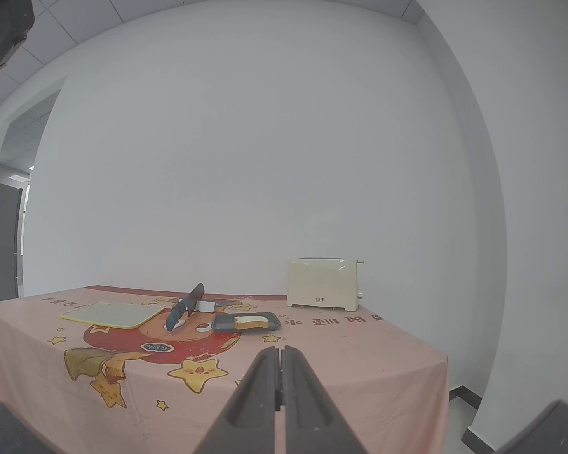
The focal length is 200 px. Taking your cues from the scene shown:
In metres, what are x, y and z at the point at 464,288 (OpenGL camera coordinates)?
(0.994, -0.317, -0.846)

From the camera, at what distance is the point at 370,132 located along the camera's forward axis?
93.1cm

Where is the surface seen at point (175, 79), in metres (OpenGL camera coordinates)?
(-0.610, 0.860, -0.934)

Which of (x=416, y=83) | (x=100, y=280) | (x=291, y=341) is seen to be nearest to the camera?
(x=291, y=341)

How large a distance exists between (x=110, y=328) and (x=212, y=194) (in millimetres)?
644

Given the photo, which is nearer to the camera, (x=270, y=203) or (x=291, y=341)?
(x=291, y=341)

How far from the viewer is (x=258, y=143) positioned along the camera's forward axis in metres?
0.894

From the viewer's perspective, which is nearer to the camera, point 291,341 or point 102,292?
point 291,341

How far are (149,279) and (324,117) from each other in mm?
1130

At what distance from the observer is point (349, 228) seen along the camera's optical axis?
869 mm

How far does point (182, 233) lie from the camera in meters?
0.827

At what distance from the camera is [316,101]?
93.8 cm

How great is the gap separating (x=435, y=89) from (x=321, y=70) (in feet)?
2.558

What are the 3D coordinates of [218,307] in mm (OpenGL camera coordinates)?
(-211, -255, -597)

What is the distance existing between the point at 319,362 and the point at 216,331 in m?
0.229

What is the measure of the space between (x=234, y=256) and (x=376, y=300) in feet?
2.178

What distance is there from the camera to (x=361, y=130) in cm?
93.0

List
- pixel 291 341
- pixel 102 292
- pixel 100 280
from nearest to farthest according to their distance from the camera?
pixel 291 341, pixel 102 292, pixel 100 280

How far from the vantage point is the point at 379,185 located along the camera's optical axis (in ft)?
2.955

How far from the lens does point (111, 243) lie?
2.624ft

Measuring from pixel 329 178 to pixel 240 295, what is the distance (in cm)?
64.0

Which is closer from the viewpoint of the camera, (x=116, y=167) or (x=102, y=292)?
(x=102, y=292)

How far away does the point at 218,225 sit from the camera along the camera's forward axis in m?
0.839
